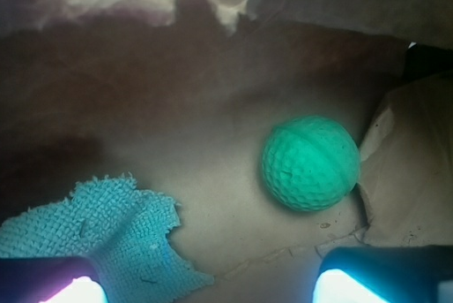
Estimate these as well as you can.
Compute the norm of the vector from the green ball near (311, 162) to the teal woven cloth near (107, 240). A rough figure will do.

9 cm

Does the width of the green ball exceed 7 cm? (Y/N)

N

